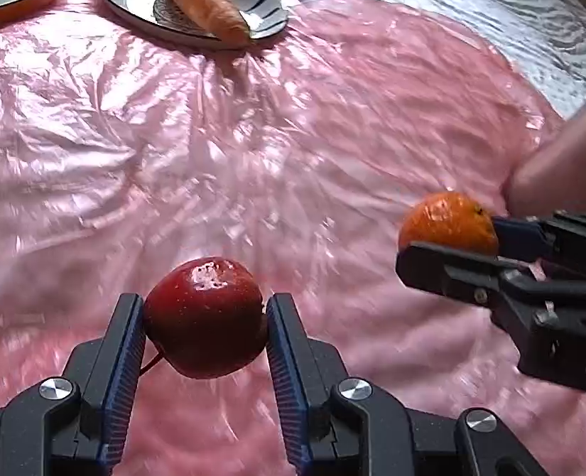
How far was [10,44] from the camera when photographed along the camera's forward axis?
22.6 cm

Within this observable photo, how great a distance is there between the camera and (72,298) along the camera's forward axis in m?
0.168

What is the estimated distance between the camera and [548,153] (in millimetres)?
357

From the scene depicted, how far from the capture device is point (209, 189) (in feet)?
0.772

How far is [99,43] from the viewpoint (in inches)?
10.41

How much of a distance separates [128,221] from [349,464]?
0.168 metres

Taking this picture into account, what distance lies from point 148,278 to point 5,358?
0.074 m

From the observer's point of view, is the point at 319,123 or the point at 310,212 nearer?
the point at 310,212

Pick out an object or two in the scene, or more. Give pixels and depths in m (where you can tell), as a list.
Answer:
- mandarin (448, 222): 0.172 m
- striped grey plate (132, 0)
- carrot (203, 3): 0.309 m
- red apple (204, 316): 0.106 m
- pink plastic sheet (57, 156): 0.198 m

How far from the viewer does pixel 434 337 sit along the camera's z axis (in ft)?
0.774

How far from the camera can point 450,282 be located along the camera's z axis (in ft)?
0.499

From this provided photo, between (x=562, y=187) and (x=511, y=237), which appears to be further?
(x=562, y=187)

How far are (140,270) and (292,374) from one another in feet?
0.414

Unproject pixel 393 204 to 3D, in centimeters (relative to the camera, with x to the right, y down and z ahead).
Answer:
(6.9, -2.1, 28.9)

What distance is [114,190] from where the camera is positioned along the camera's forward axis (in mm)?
205

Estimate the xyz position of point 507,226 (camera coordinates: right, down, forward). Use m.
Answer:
(0.102, -0.003, 0.188)

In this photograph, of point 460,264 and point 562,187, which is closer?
point 460,264

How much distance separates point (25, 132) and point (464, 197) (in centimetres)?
22.0
